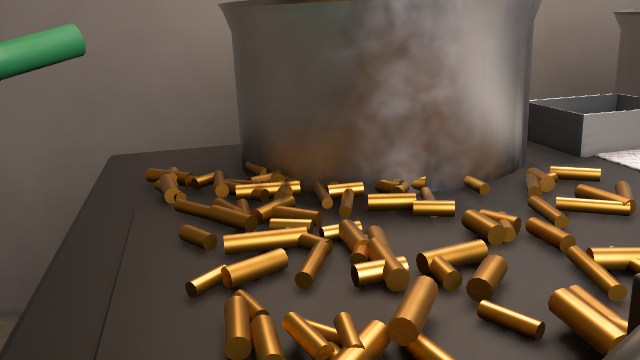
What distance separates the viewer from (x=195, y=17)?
78.64 inches

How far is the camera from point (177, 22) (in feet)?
6.524

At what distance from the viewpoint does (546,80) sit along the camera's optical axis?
7.774ft

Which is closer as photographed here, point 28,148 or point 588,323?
point 588,323

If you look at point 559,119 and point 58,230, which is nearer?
point 559,119

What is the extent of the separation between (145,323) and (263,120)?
525mm

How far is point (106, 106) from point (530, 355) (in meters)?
1.828

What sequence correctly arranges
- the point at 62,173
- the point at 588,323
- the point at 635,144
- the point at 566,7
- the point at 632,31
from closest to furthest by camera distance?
the point at 588,323, the point at 635,144, the point at 632,31, the point at 62,173, the point at 566,7

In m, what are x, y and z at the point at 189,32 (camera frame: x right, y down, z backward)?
(-0.460, -0.520, -2.006)

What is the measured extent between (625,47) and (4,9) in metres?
1.882

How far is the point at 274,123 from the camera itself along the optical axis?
1.005 meters

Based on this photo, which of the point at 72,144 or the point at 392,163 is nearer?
the point at 392,163

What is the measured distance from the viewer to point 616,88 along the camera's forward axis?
5.176 feet

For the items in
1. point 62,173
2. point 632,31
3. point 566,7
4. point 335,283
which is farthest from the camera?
point 566,7

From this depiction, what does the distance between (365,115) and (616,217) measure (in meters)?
0.397

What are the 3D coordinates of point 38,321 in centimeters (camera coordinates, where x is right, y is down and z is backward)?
(-29.8, 15.0, -60.1)

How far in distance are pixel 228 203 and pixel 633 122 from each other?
852mm

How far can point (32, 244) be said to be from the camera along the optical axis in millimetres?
2072

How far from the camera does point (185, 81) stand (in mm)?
2046

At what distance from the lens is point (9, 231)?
6.701 feet

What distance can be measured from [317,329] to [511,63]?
2.152ft

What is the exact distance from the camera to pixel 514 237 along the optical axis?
73.1cm

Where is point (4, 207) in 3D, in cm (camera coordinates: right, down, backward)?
(-111.9, 9.8, -201.7)
